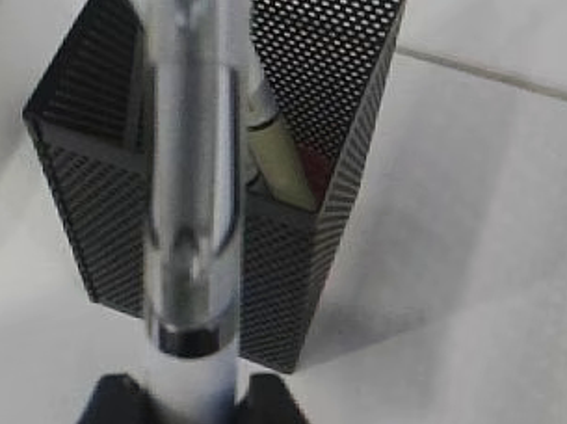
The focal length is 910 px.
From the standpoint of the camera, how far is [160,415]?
99mm

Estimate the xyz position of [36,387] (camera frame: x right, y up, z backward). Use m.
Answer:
(-0.077, -0.055, -0.280)

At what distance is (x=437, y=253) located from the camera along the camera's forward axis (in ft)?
1.01

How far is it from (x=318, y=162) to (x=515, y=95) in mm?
88

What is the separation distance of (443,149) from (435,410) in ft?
0.31

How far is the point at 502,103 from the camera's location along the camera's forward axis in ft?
1.11

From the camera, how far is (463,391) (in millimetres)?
286

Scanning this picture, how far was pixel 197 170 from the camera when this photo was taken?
3.26 inches

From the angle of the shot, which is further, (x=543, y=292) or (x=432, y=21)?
(x=432, y=21)

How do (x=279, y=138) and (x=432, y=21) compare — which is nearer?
(x=279, y=138)

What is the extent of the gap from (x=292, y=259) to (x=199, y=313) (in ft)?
0.41

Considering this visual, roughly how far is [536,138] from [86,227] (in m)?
0.17

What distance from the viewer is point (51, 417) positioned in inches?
10.84

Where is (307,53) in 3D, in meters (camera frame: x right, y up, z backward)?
(0.007, 0.045, -0.257)

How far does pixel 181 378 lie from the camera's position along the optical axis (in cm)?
9.5

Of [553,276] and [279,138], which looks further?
[553,276]

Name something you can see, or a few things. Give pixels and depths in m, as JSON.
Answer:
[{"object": "translucent silver pen", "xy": [194, 172], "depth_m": 0.083}]

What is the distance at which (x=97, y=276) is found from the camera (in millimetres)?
273
